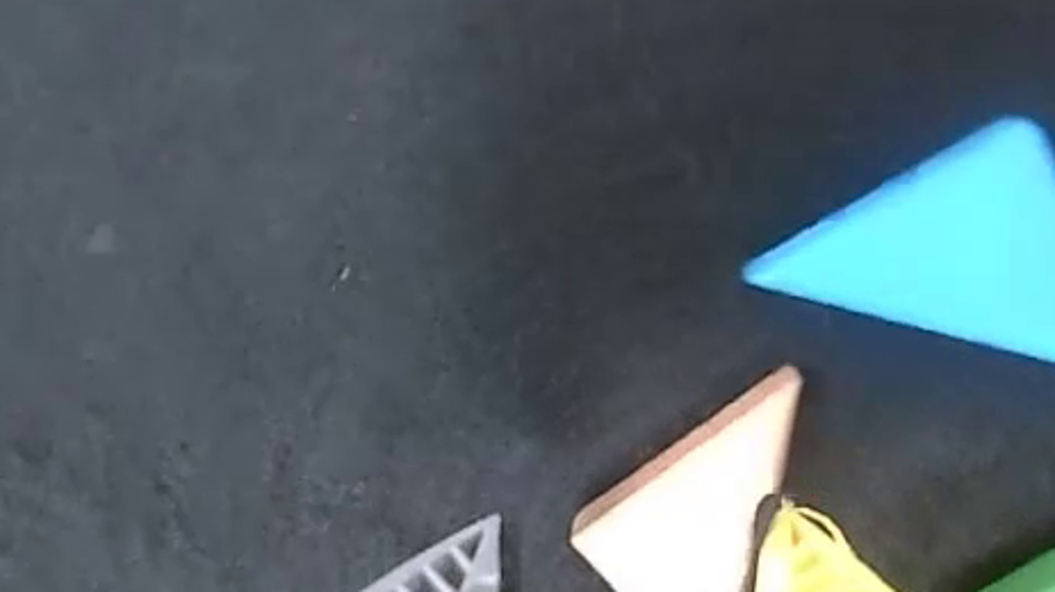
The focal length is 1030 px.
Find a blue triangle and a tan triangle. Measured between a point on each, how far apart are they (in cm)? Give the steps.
Blue triangle: pixel (971, 249), depth ≈ 11.3 cm
Tan triangle: pixel (668, 533), depth ≈ 13.1 cm
Gap in the image plane ≈ 4.6 cm
Depth gap = 13.1 - 11.3 = 1.8 cm
Straight-line distance = √(gap in the image plane² + depth gap²) = √(4.6² + 1.8²) = 4.9 cm
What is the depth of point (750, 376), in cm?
12.7
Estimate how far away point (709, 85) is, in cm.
11.5
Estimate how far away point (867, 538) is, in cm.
13.3
